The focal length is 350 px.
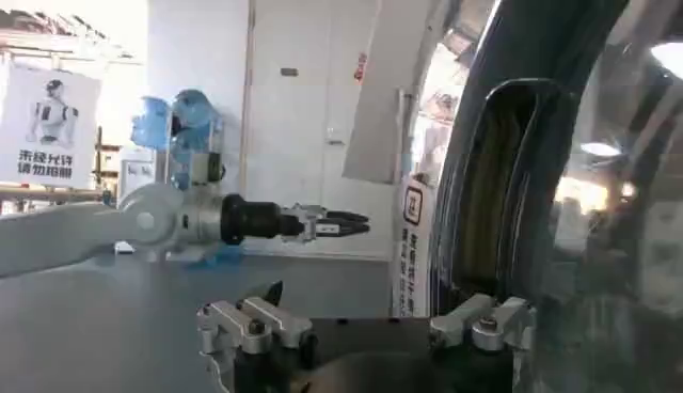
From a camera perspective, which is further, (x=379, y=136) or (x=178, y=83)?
(x=178, y=83)

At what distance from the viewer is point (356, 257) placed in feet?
9.958

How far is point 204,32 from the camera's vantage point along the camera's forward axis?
2.957 meters

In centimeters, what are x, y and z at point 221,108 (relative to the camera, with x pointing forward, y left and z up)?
(298.7, 105.5, 80.5)

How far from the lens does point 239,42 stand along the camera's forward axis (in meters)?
2.981

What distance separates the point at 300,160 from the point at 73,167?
1587 millimetres

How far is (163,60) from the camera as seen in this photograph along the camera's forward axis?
9.653 feet

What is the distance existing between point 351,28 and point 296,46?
50.4 centimetres

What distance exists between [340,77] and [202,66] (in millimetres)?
1175

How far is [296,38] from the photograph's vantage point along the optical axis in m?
3.012

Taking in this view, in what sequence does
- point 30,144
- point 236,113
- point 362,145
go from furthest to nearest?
point 236,113 > point 30,144 > point 362,145

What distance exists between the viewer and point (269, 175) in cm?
302.4

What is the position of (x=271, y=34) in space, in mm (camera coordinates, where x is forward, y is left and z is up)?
(2998, 633, 1435)

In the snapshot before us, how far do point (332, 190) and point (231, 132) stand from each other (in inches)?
38.96

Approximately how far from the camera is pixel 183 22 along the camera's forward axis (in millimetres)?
2939

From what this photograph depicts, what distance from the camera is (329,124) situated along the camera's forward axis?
119.80 inches

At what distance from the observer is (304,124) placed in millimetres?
3034

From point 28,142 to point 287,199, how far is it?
174.3cm

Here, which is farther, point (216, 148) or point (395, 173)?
point (216, 148)

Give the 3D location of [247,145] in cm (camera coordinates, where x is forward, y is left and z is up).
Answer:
(300.4, 84.0, 49.0)

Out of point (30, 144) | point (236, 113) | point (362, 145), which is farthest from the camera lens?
point (236, 113)

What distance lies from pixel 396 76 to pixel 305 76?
6.005ft

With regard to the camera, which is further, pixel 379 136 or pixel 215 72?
pixel 215 72
